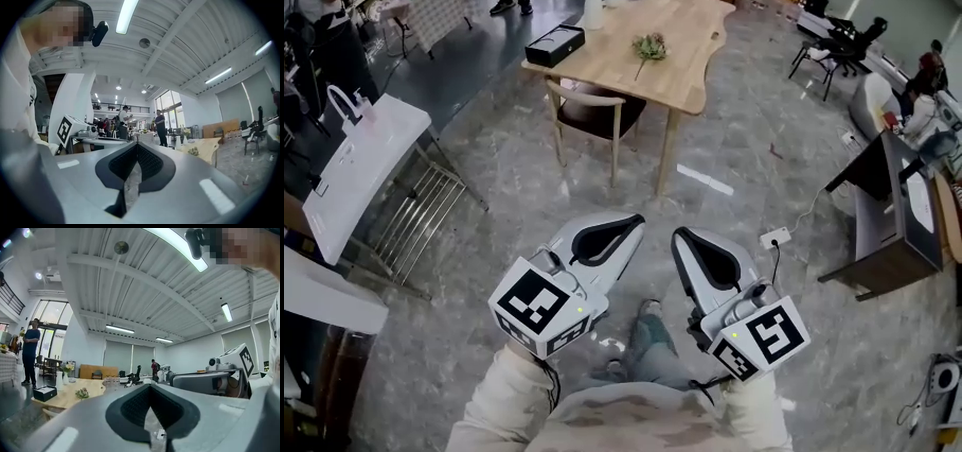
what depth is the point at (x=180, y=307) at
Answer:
2.17m
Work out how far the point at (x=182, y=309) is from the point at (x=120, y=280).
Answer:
1.98m
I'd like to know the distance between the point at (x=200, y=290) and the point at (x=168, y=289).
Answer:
0.87m
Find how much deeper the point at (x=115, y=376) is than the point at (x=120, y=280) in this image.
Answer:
2.48m
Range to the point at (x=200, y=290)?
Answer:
1.45m
